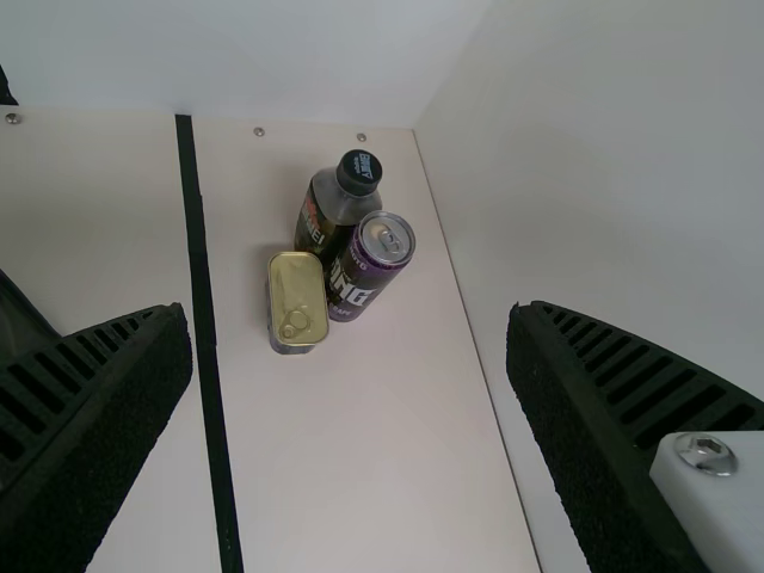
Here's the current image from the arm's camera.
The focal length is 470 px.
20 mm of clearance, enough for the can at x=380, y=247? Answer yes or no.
no
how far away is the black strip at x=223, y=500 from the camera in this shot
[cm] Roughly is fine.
42 cm
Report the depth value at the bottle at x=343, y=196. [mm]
432 mm
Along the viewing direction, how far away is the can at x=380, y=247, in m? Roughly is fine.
0.41 m
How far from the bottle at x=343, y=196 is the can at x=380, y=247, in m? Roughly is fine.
0.06 m
